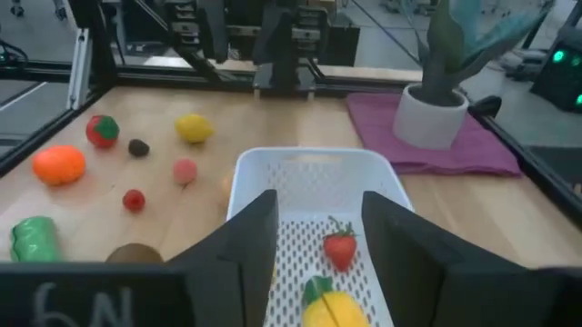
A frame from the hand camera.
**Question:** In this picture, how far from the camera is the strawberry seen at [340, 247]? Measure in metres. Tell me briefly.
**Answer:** Approximately 0.284 m.

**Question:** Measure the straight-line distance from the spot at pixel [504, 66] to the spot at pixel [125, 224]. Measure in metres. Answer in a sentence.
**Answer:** It comes to 4.294 m.

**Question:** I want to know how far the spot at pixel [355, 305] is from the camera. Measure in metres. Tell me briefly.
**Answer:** Depth: 0.226 m.

